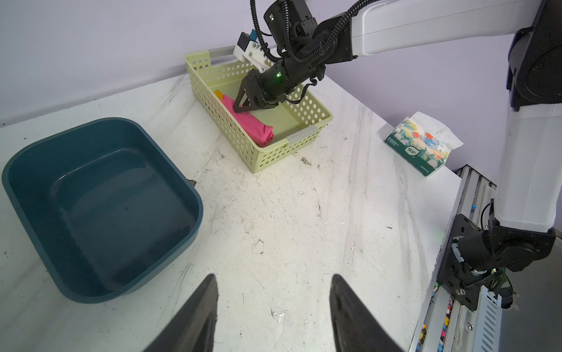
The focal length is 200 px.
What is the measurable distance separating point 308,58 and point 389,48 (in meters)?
0.115

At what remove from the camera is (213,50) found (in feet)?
1.513

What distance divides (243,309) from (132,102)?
1.462 ft

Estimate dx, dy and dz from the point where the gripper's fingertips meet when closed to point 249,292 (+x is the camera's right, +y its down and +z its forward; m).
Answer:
(-0.038, 0.116, 0.202)

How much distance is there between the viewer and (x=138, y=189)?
0.334 m

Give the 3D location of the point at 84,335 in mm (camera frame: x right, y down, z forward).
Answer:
(-228, 180, 234)

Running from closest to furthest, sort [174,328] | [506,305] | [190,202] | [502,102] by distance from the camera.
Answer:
[174,328] → [190,202] → [506,305] → [502,102]

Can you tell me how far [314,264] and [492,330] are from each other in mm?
339

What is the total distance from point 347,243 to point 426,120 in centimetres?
41.5

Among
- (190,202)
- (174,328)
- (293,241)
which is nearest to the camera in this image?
(174,328)

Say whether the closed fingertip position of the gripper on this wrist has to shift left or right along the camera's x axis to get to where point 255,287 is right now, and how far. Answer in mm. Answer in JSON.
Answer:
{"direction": "left", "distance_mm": 30}

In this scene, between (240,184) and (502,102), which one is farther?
(502,102)

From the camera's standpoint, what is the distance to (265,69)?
0.415 metres

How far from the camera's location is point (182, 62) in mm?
533

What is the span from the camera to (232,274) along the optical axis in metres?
0.304

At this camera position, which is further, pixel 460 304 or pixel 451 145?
pixel 451 145

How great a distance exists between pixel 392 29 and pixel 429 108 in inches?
17.79

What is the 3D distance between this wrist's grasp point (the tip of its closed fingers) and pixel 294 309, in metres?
0.250

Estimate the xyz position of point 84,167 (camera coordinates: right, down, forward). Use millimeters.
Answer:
(-319, -9, 328)

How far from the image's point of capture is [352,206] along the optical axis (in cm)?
42.3

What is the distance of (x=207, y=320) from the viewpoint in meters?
0.080

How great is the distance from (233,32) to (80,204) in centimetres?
55.2

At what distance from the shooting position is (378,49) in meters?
0.270

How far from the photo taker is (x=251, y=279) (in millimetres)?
305

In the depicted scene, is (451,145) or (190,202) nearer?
(190,202)

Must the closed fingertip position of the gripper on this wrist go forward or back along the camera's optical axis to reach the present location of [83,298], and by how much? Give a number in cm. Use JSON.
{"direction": "forward", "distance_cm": 10.8}

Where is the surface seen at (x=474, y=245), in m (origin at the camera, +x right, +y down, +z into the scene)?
(0.381, 0.129, 0.378)
